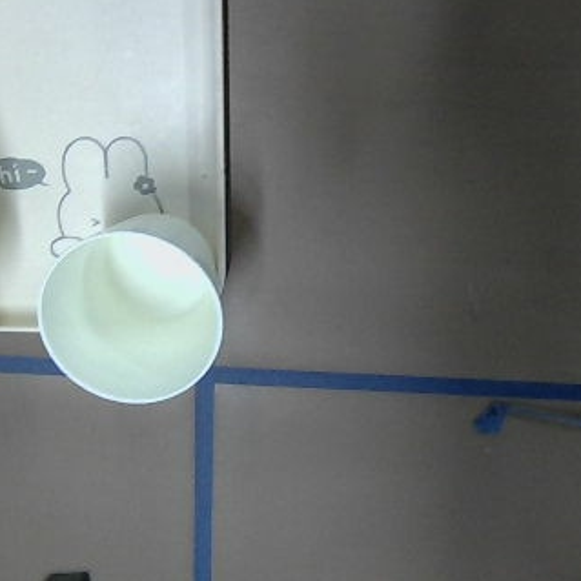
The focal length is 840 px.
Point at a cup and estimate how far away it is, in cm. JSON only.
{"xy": [132, 308], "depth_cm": 43.8}
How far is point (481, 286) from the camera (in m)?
0.437
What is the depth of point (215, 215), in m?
0.422
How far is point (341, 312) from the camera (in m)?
0.441
